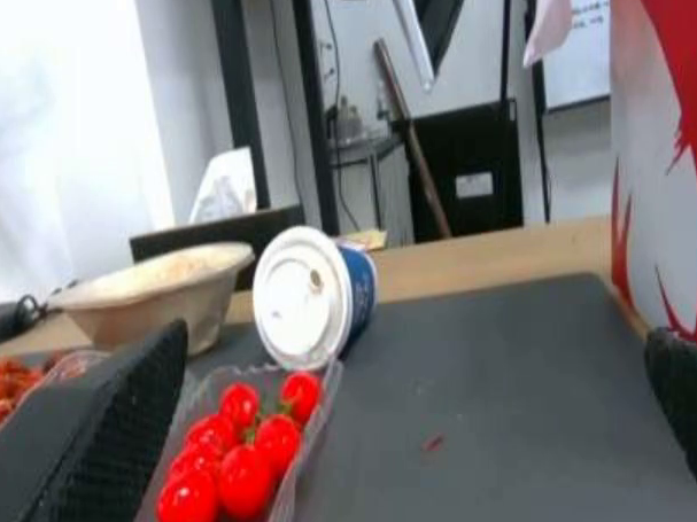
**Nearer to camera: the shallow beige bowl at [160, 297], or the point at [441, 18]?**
shallow beige bowl at [160, 297]

